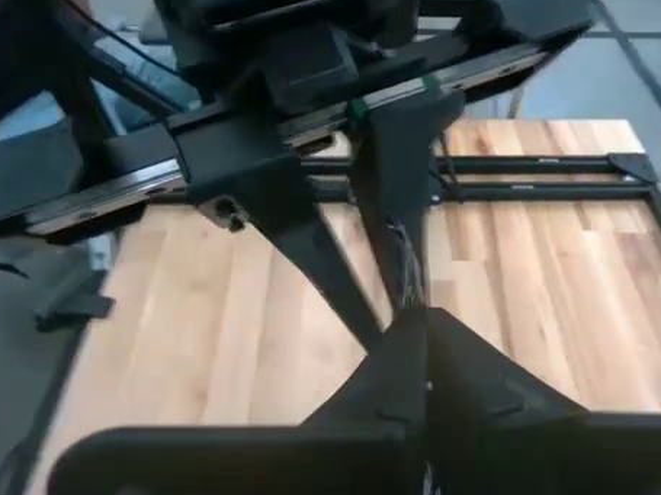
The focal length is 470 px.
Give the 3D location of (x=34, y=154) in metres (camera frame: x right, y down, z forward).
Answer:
(-0.072, -0.023, 0.123)

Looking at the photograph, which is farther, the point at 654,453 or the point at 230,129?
the point at 230,129

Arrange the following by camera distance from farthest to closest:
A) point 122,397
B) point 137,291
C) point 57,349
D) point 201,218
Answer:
point 201,218 > point 137,291 > point 57,349 > point 122,397

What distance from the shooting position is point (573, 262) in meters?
0.57

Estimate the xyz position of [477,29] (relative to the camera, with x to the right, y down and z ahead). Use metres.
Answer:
(0.045, -0.066, 0.139)

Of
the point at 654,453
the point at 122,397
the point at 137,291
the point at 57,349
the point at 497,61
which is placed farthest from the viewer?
the point at 137,291

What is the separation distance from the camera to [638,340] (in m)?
0.50

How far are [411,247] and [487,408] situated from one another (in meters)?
0.08

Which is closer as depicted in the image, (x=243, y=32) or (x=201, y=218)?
(x=243, y=32)

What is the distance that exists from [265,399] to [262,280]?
0.491 feet

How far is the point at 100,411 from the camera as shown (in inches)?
19.73

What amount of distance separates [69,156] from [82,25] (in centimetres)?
48.1

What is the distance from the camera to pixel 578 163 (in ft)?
2.15

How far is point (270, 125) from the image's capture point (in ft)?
0.44

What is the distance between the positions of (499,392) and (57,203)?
0.380 feet

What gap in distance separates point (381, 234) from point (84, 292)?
545mm

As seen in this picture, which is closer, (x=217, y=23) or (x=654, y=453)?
(x=654, y=453)

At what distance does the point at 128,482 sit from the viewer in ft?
0.12

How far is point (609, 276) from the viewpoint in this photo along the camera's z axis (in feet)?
1.83

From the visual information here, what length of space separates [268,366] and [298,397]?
5.0 cm

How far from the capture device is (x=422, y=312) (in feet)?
0.33

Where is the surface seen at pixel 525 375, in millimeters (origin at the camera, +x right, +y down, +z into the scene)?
(30, 20, 70)

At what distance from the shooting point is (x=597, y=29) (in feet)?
8.28
